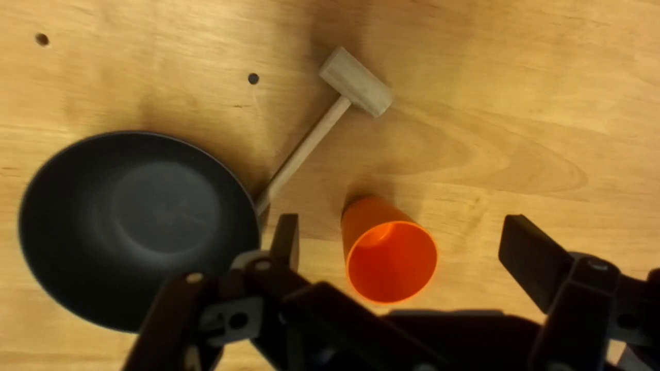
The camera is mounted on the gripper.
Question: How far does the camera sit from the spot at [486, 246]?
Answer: 419 millimetres

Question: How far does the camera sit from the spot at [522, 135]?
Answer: 380 millimetres

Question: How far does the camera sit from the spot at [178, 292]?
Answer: 101 millimetres

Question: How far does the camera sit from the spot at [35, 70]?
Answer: 301 millimetres

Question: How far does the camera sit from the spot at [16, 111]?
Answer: 309 millimetres

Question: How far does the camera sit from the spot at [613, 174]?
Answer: 412 millimetres

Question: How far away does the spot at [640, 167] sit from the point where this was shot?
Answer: 414 millimetres

